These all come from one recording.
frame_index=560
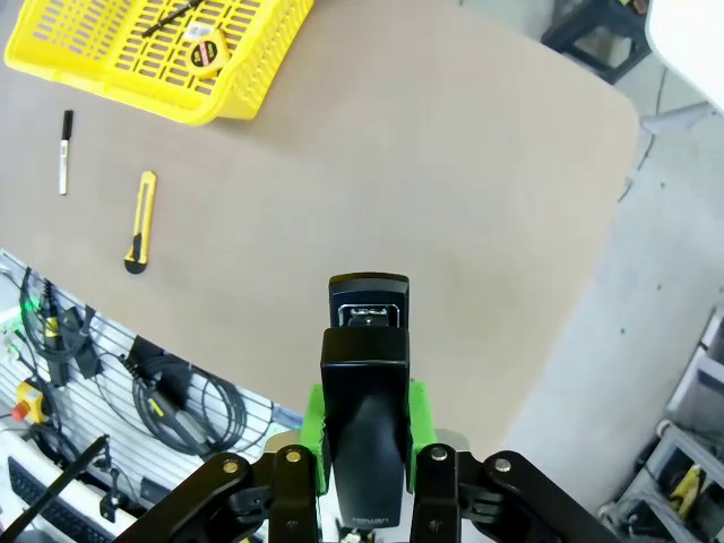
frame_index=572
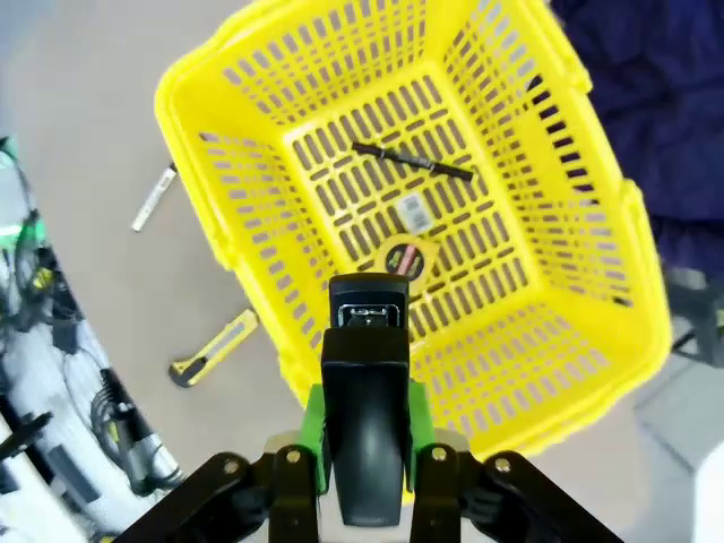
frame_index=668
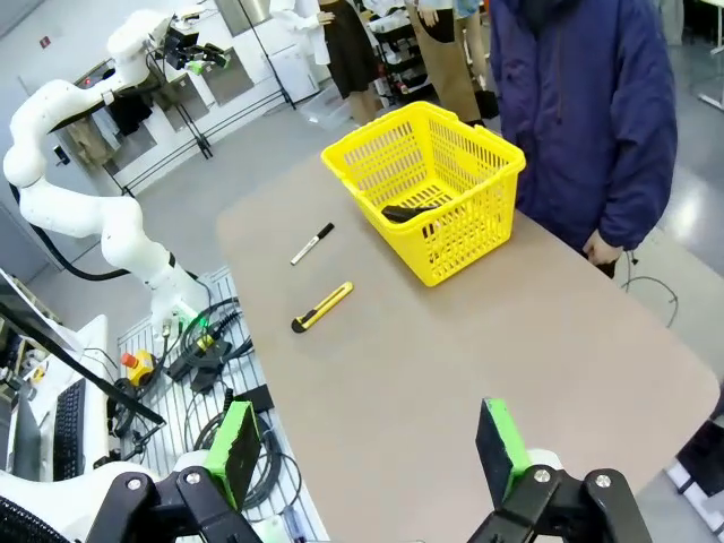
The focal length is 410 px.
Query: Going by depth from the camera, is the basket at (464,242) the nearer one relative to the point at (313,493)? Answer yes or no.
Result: no
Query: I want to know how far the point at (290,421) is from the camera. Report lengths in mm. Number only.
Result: 656
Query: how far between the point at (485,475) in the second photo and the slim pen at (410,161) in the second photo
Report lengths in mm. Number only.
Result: 348
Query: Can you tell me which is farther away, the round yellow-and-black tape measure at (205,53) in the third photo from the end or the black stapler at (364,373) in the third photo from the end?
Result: round yellow-and-black tape measure
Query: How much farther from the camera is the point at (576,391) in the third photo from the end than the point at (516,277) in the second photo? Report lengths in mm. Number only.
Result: 1082
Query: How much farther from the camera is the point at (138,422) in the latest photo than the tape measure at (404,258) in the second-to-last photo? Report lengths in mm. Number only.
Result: 553
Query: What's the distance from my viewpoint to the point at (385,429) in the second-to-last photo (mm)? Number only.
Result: 119
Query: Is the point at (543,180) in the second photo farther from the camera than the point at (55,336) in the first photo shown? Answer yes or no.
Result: no
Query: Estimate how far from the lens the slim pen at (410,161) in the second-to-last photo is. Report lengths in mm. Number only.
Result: 395
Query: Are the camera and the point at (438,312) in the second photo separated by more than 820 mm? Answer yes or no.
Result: no
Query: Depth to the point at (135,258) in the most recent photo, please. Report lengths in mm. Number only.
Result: 920
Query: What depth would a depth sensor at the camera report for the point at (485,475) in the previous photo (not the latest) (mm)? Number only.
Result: 91
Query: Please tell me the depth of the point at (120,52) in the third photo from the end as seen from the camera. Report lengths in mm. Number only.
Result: 469
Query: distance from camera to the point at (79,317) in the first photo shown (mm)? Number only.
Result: 706
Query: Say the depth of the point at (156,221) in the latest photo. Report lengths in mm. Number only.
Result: 3386
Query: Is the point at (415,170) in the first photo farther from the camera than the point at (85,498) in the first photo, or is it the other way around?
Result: point at (85,498) in the first photo
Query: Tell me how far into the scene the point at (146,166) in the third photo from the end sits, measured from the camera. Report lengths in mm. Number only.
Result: 504
